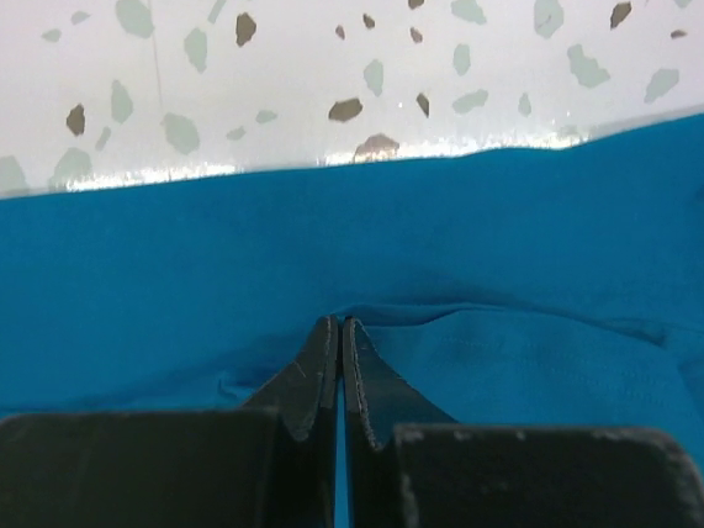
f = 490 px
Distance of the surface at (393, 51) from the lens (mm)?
194
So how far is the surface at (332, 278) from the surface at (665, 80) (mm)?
152
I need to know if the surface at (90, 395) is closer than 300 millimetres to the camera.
yes
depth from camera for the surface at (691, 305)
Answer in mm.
194
